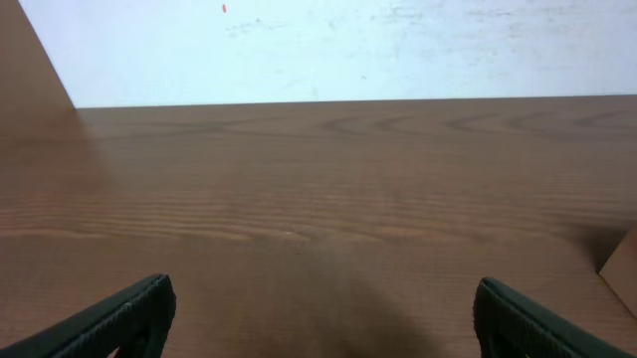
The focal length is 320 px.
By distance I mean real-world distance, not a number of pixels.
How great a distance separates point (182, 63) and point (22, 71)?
0.273 metres

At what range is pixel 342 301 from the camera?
26.9 cm

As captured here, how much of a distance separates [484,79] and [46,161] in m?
0.706

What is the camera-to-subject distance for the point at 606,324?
23.9 cm

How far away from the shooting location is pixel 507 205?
351 millimetres

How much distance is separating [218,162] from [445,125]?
0.347m

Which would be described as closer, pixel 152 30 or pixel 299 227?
pixel 299 227

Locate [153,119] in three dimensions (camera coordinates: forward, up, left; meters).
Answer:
(0.590, 0.110, 0.307)

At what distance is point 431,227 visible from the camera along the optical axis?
0.332 metres

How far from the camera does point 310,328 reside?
0.826ft

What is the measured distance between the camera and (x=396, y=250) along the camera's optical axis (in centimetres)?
31.0

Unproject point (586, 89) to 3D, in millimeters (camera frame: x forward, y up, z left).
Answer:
(529, 150, -439)

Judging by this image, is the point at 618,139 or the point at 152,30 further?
the point at 152,30

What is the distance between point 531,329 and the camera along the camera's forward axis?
0.226 ft

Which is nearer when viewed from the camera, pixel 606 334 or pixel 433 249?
pixel 606 334

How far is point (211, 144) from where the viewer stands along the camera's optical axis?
50.2 centimetres

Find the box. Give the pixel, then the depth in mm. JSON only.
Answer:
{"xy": [623, 268], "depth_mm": 251}

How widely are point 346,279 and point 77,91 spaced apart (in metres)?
0.650
